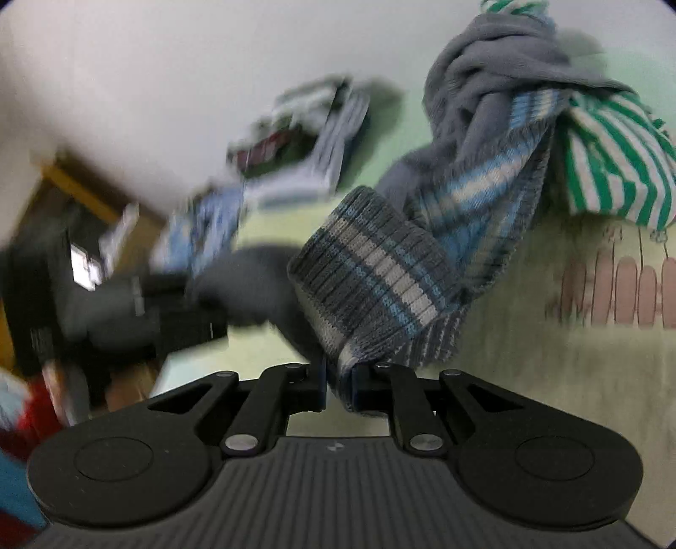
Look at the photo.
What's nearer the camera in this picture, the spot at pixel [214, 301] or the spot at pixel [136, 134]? The spot at pixel [214, 301]
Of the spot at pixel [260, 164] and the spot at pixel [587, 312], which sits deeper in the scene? The spot at pixel [260, 164]
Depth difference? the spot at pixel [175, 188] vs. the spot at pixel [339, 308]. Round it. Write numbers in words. One hundred thirty centimetres
